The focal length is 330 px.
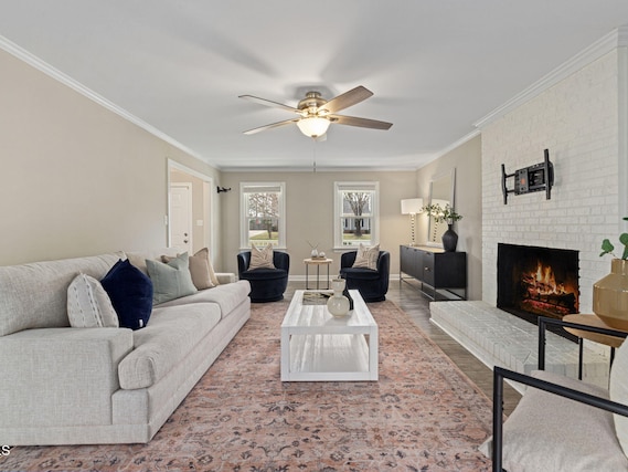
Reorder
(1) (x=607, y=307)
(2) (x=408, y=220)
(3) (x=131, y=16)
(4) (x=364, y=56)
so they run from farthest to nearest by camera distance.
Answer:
1. (2) (x=408, y=220)
2. (4) (x=364, y=56)
3. (3) (x=131, y=16)
4. (1) (x=607, y=307)

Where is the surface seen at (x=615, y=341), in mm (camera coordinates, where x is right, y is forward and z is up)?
(1559, 1644, -542)

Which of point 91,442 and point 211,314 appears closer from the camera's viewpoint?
point 91,442

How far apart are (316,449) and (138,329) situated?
1.43 m

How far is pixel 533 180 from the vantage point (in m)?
3.06

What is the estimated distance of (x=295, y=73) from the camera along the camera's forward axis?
2743mm

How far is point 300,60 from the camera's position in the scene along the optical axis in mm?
2530

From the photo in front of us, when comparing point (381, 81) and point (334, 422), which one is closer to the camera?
point (334, 422)

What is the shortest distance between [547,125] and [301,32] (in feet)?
7.60

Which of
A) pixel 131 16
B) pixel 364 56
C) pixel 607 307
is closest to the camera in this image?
pixel 607 307

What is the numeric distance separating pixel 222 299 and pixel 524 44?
3.24 metres

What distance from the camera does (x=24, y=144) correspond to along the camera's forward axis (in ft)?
8.24

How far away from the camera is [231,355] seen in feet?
10.1

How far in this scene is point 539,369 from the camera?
1.70 m

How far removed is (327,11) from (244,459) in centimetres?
252

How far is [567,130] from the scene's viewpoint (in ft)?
8.70

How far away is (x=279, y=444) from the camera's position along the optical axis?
1.81 meters

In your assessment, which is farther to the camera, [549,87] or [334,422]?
[549,87]

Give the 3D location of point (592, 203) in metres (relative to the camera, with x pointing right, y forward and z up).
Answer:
(2.12, 2.42, 0.24)

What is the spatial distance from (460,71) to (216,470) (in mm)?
3204

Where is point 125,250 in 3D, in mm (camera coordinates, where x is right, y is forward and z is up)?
(-2096, 3763, -161)

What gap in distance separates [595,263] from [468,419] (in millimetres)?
1554

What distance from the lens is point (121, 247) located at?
370 centimetres
